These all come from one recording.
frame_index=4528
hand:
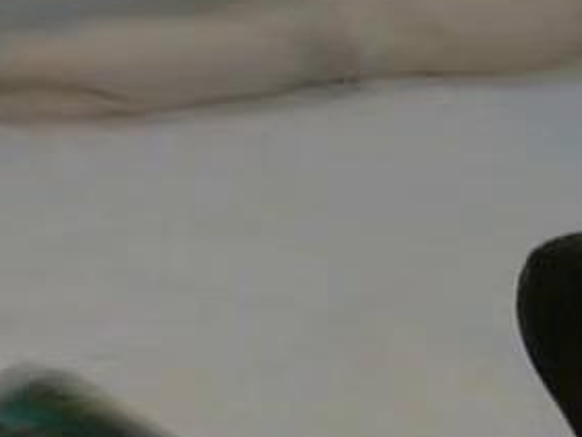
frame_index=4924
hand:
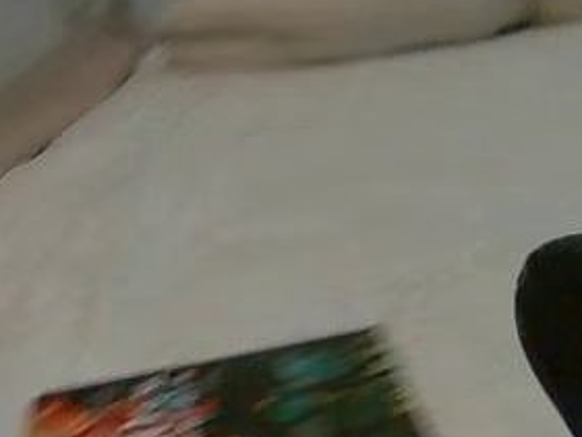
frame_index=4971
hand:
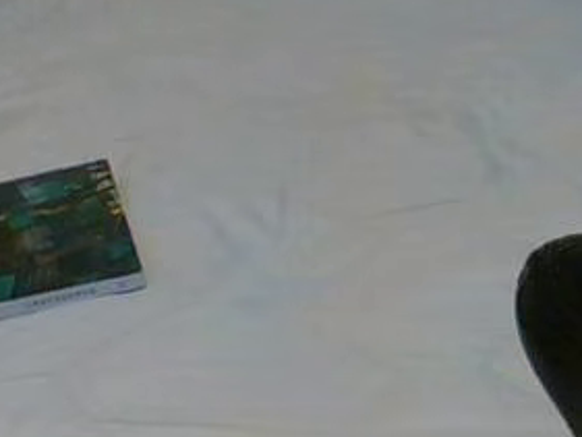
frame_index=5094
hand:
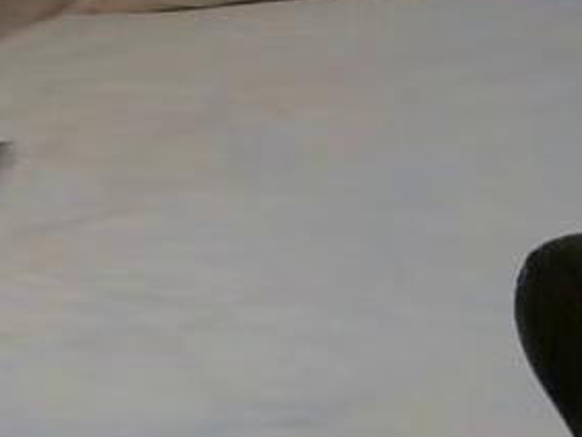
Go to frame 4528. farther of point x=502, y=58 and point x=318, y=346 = point x=502, y=58
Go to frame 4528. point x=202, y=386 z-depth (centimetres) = 48
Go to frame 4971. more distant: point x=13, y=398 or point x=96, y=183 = point x=96, y=183
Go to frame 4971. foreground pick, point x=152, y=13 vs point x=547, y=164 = point x=547, y=164
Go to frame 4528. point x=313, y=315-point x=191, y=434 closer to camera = point x=191, y=434
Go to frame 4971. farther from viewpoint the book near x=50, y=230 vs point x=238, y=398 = book near x=50, y=230
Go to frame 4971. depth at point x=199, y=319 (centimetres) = 41
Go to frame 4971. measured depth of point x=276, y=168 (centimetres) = 55
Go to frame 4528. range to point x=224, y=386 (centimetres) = 48
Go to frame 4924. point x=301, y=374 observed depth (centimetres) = 46
